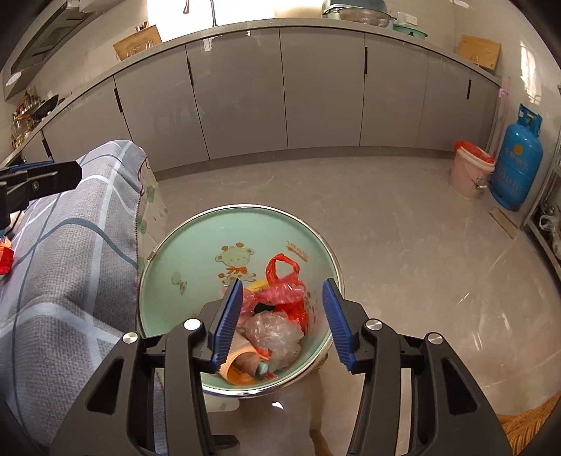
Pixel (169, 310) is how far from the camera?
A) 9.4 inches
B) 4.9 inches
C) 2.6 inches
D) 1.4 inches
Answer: A
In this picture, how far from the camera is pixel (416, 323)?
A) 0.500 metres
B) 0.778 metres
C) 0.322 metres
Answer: A
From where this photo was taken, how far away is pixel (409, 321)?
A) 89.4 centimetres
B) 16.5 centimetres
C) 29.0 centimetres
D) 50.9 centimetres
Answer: D
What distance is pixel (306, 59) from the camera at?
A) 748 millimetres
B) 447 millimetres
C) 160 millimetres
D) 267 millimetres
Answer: A
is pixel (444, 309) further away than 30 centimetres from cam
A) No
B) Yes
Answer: B
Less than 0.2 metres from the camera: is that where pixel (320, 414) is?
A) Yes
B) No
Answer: B
